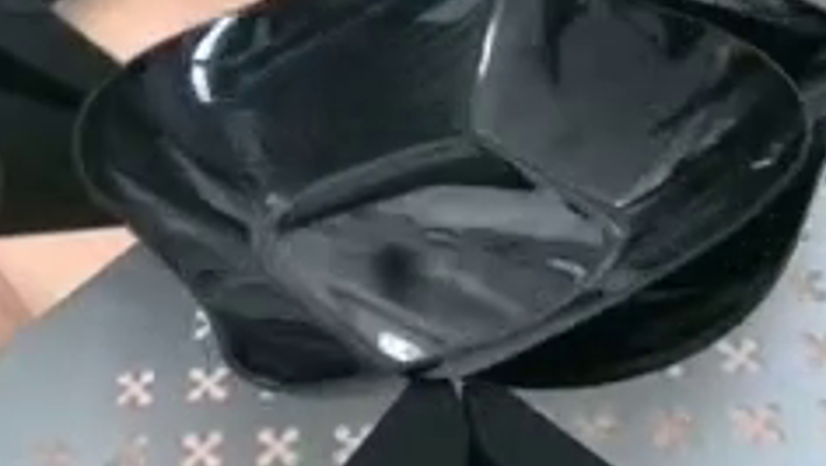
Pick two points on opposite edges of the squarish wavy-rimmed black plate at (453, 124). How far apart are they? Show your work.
Physical size ≈ 10.3 cm
Opposite edges: (78, 157), (824, 148)
Size in pixels = sqrt((824 - 78)^2 + (157 - 148)^2) = 746 px
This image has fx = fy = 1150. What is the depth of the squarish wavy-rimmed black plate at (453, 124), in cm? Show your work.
Distance from the camera = focal length * physical size / size in pixels = 1150 * 10.3 / 746 = 15.9 cm
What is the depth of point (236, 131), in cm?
16.3
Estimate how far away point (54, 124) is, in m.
0.170
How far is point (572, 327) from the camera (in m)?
0.139
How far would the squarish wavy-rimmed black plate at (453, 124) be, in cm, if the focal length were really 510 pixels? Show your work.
Distance from the camera = focal length * physical size / size in pixels = 510 * 10.3 / 746 = 7.0 cm
